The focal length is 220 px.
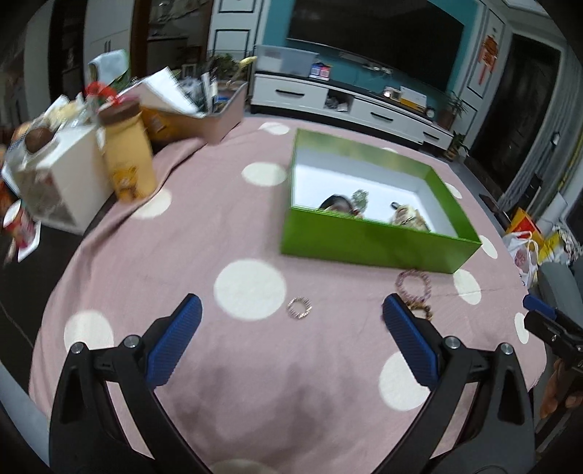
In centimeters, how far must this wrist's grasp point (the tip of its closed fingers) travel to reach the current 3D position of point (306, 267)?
12.1

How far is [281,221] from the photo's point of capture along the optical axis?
0.959ft

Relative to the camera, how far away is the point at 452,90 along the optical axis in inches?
62.82

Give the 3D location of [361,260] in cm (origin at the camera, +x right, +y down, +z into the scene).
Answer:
(8.3, 3.5, 25.7)

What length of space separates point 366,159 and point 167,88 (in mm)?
424

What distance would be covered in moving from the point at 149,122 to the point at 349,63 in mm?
2053

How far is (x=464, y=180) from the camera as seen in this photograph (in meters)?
1.82

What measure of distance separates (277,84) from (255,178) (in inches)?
62.87

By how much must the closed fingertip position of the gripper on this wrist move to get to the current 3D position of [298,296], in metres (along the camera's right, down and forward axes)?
(0.008, 0.033, 0.093)

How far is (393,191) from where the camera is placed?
0.40 meters

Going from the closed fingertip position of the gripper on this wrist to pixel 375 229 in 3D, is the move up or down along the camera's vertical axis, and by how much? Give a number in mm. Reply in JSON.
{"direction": "up", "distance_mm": 36}

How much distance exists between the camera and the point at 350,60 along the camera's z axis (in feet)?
5.18

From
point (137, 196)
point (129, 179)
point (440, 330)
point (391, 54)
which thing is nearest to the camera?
point (440, 330)

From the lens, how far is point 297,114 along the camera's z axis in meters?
1.75

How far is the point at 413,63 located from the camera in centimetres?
144.9

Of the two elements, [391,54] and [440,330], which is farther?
[391,54]

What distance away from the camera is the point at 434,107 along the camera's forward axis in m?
1.80

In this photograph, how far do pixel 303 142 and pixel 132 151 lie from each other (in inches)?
10.52

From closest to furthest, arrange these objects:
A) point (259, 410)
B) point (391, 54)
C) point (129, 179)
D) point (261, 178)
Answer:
point (259, 410), point (129, 179), point (261, 178), point (391, 54)

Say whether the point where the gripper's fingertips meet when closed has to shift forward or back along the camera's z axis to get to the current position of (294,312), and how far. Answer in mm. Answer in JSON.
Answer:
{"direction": "forward", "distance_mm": 79}

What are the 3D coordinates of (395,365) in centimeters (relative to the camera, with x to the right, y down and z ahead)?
(10.7, 13.8, 18.2)

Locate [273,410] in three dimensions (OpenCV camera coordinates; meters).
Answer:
(-0.015, 0.149, 0.142)

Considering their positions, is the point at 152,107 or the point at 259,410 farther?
the point at 152,107

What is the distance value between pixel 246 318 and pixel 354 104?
193.9 cm

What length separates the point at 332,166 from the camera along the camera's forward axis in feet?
1.27

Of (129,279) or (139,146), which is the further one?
(139,146)

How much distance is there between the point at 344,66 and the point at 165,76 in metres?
1.92
